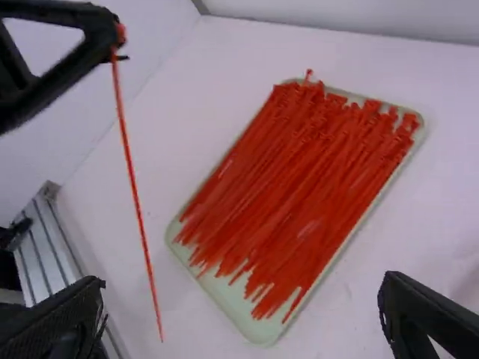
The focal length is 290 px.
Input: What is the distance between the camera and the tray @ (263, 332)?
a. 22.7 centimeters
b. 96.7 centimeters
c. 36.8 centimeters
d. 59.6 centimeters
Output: c
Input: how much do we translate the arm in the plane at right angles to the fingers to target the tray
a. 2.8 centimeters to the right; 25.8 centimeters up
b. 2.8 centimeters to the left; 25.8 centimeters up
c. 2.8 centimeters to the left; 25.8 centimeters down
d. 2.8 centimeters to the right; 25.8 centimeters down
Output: d
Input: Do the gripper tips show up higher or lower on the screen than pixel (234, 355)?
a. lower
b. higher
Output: b
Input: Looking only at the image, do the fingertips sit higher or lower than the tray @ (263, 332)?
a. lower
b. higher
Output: b
